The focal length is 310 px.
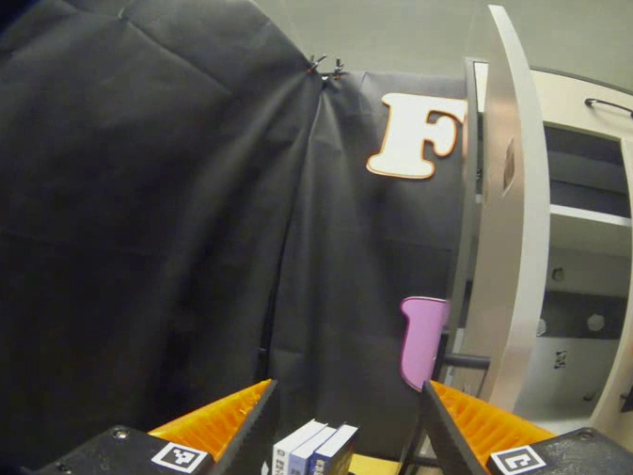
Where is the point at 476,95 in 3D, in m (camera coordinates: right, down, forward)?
(0.241, -0.261, 0.376)

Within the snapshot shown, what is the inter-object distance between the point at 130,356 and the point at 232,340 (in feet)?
0.816

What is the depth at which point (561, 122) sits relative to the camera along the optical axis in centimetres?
31.6

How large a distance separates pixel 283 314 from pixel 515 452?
2.172 feet

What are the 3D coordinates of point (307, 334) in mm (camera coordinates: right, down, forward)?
(-27, 262, 686)

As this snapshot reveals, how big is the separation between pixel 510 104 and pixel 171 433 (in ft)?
0.904

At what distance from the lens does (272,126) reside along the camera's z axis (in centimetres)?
63.1

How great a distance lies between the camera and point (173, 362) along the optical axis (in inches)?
18.11

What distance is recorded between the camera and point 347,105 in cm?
79.3

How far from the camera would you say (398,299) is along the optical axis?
0.663m

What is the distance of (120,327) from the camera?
1.210 feet

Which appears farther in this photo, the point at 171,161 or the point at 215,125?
the point at 215,125

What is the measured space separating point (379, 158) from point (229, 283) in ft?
1.596

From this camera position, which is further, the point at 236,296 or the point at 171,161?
the point at 236,296

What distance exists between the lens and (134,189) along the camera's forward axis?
377 mm

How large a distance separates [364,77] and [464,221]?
0.702m

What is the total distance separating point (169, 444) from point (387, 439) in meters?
0.802

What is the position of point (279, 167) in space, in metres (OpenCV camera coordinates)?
(-0.086, -0.179, 0.666)

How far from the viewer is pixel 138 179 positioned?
1.248 feet

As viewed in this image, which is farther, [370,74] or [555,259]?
[370,74]

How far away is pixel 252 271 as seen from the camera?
2.048 ft
